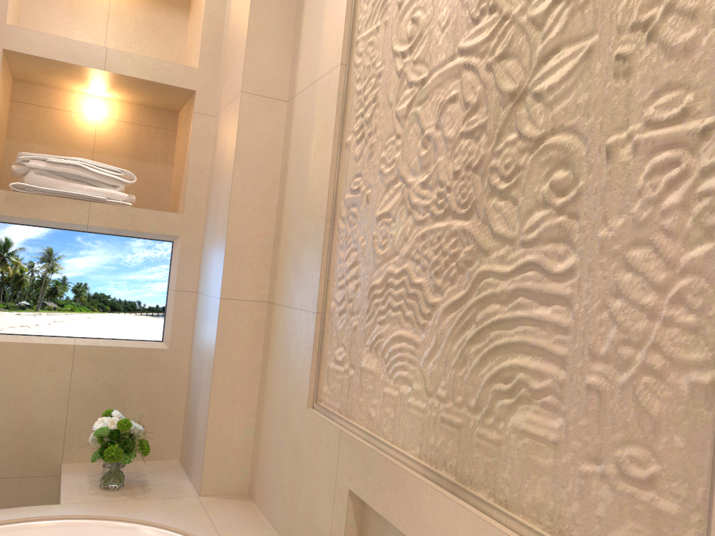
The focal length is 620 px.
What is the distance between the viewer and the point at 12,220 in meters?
1.98

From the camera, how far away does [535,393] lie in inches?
34.1

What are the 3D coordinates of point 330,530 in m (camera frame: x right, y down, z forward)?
(-0.06, 0.58, 1.36)

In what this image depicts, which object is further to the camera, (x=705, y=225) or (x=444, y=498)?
(x=444, y=498)

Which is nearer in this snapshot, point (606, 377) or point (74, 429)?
point (606, 377)

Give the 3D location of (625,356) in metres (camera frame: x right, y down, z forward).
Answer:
(0.32, 0.10, 0.73)

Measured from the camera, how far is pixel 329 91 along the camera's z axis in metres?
1.64

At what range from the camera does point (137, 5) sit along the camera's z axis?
8.13ft

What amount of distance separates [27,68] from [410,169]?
63.0 inches

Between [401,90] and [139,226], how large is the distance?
3.93 feet

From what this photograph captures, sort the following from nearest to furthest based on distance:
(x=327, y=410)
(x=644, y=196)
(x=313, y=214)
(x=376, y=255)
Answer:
(x=644, y=196), (x=376, y=255), (x=327, y=410), (x=313, y=214)

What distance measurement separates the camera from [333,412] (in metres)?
1.45

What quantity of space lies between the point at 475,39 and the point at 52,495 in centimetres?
192

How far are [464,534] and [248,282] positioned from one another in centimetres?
117

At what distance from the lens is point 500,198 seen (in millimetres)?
986

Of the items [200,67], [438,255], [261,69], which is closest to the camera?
[438,255]

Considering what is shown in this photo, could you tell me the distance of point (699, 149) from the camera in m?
0.67

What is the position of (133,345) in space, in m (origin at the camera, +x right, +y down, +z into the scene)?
(-0.77, 0.27, 2.14)

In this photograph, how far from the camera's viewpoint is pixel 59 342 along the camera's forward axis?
2.04m

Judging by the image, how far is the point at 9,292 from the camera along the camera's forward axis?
1991 mm

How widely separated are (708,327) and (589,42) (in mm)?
420

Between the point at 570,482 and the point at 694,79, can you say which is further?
the point at 570,482

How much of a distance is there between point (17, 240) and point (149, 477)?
0.88 meters
